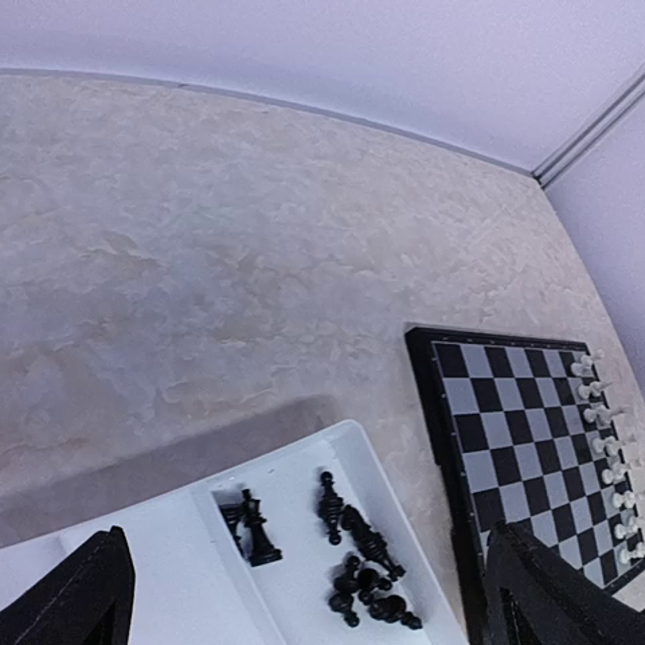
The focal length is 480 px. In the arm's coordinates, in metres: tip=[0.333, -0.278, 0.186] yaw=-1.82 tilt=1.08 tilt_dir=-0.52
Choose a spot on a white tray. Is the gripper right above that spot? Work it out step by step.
White tray: pixel (199, 594)
Spot straight below the gripper: (165, 574)
Gap right in the picture: about 0.020 m
Gap up in the picture: about -0.009 m
Picture right, in the arm's axes = (cos(yaw), sin(yaw)) = (cos(-1.82), sin(-1.82)) = (-0.247, -0.969)
Picture up, in the arm's axes = (-sin(yaw), cos(yaw)) = (0.969, -0.247)
Move = gap right * picture right + gap up * picture up = 0.020 * (-0.247, -0.969) + (-0.009) * (0.969, -0.247) = (-0.014, -0.017) m
Target = tip + move = (0.333, -0.278) + (-0.014, -0.017) = (0.319, -0.295) m
Distance to move = sqrt((-0.014)^2 + (-0.017)^2) = 0.022 m
Lined up (within 0.02 m)? 0.022 >= 0.02, so no
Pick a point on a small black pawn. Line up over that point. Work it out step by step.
Small black pawn: pixel (265, 554)
Spot straight below the gripper: (165, 574)
Gap right in the picture: about 0.054 m
Gap up in the picture: about 0.015 m
Picture right, in the arm's axes = (cos(yaw), sin(yaw)) = (cos(-1.82), sin(-1.82)) = (-0.247, -0.969)
Picture up, in the arm's axes = (-sin(yaw), cos(yaw)) = (0.969, -0.247)
Move = gap right * picture right + gap up * picture up = 0.054 * (-0.247, -0.969) + 0.015 * (0.969, -0.247) = (0.001, -0.056) m
Target = tip + move = (0.333, -0.278) + (0.001, -0.056) = (0.334, -0.334) m
Distance to move = sqrt(0.001^2 + (-0.056)^2) = 0.056 m
Already lined up (within 0.02 m)? 0.056 >= 0.02, so no
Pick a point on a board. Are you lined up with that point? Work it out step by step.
Board: pixel (509, 433)
Spot straight below the gripper: (165, 574)
Gap right in the picture: about 0.272 m
Gap up in the picture: about 0.108 m
Picture right, in the arm's axes = (cos(yaw), sin(yaw)) = (cos(-1.82), sin(-1.82)) = (-0.247, -0.969)
Picture up, in the arm's axes = (-sin(yaw), cos(yaw)) = (0.969, -0.247)
Move = gap right * picture right + gap up * picture up = 0.272 * (-0.247, -0.969) + 0.108 * (0.969, -0.247) = (0.037, -0.290) m
Target = tip + move = (0.333, -0.278) + (0.037, -0.290) = (0.370, -0.568) m
Distance to move = sqrt(0.037^2 + (-0.290)^2) = 0.292 m
Lined up (within 0.02 m)? 0.292 >= 0.02, so no
